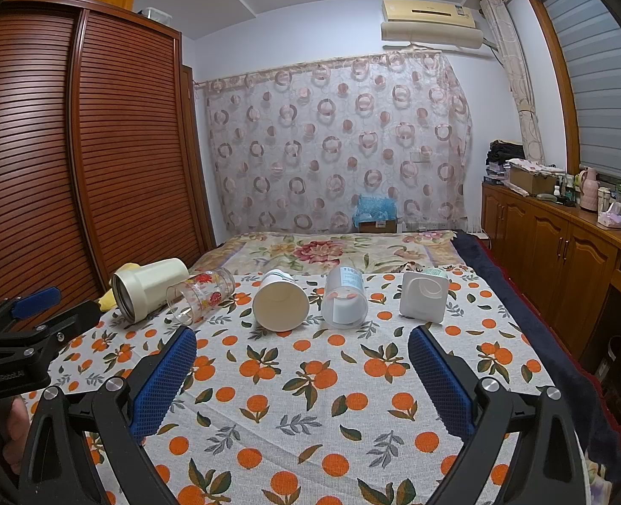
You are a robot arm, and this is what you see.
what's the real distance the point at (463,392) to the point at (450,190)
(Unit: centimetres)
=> Around 221.5 cm.
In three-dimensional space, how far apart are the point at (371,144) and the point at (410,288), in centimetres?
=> It comes to 192.3 cm.
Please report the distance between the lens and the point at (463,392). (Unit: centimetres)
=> The camera is 6.3 cm from the point at (463,392).
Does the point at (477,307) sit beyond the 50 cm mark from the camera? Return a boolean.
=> false
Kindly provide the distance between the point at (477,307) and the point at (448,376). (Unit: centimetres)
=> Around 31.2 cm.
